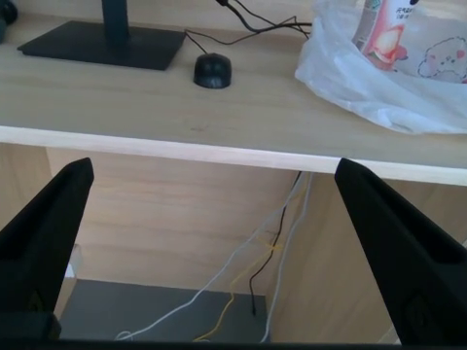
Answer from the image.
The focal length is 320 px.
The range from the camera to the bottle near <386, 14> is 38.8 centimeters.
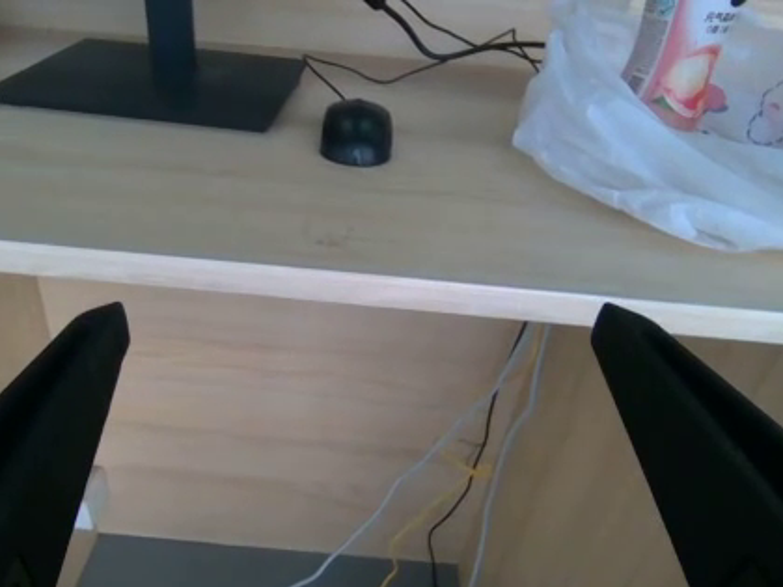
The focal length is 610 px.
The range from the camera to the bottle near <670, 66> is 41.0 centimeters.
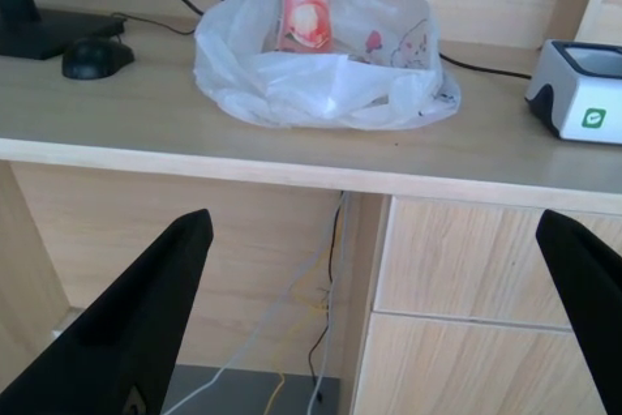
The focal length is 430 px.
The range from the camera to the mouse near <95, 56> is 43.2 centimeters.
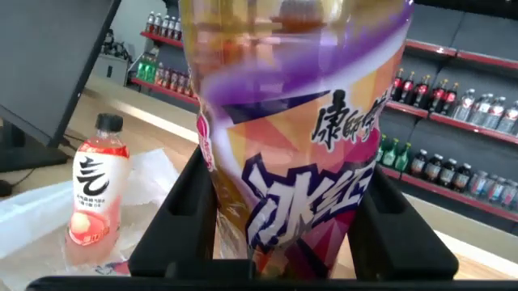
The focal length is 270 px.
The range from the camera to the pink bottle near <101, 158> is 31.2 centimeters.
